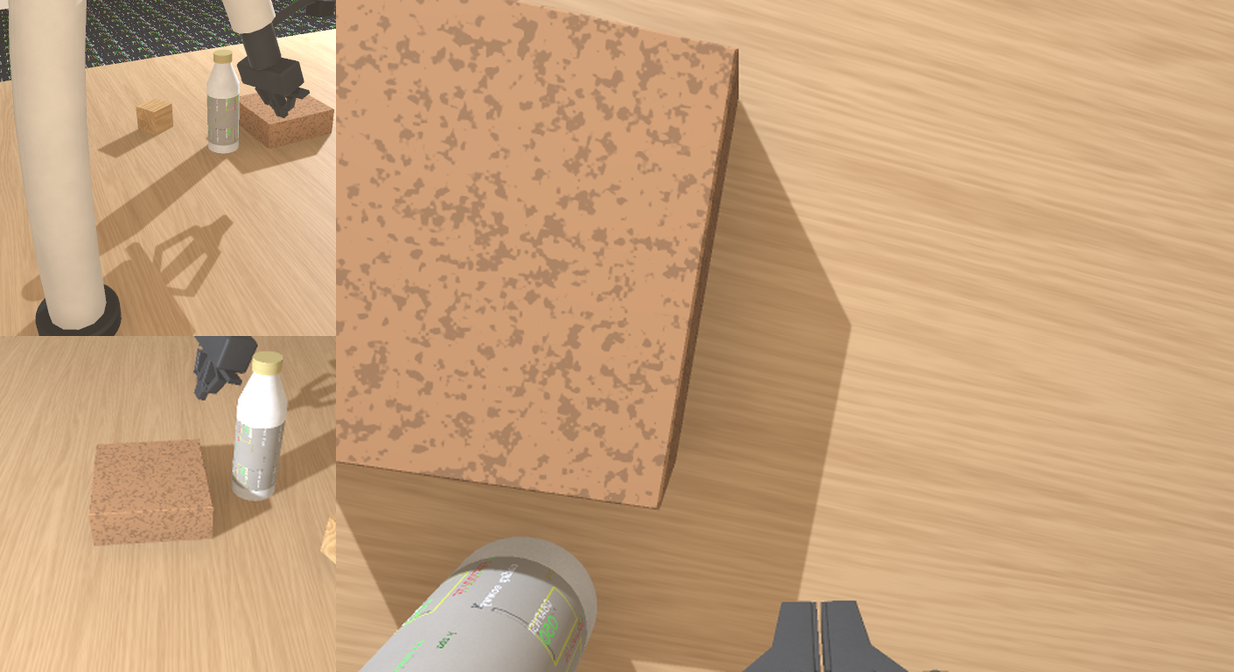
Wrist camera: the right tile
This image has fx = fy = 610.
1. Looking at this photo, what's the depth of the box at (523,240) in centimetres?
About 16.0cm from the camera.
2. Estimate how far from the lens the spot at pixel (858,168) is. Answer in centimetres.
The depth is 21.0cm.
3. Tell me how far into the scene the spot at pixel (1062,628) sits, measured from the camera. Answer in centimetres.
About 23.5cm from the camera.
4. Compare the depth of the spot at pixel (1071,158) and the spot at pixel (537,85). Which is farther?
The spot at pixel (1071,158) is deeper.
